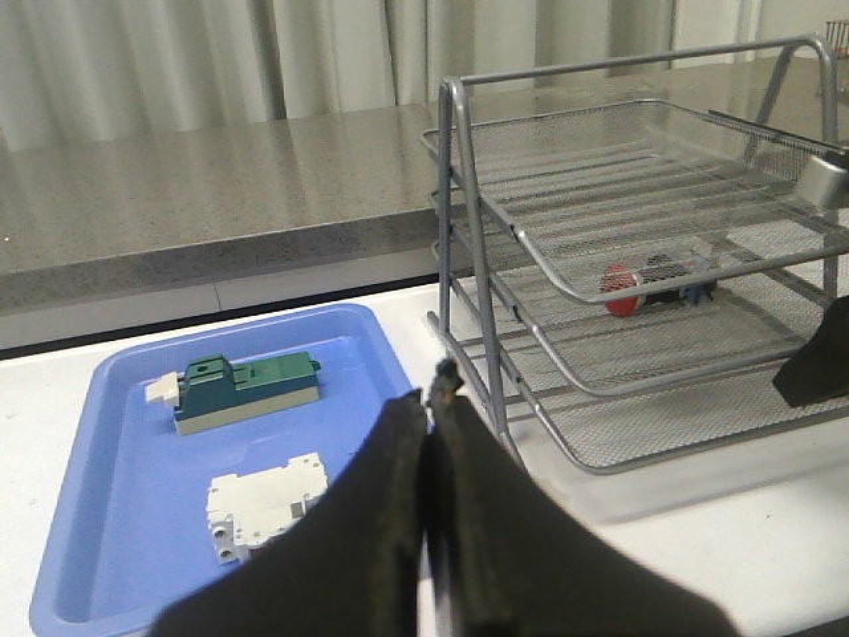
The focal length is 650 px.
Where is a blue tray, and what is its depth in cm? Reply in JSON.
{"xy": [128, 550], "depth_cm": 44.1}
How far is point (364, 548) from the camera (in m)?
0.068
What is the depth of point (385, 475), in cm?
8.8
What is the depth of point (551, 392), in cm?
54.2
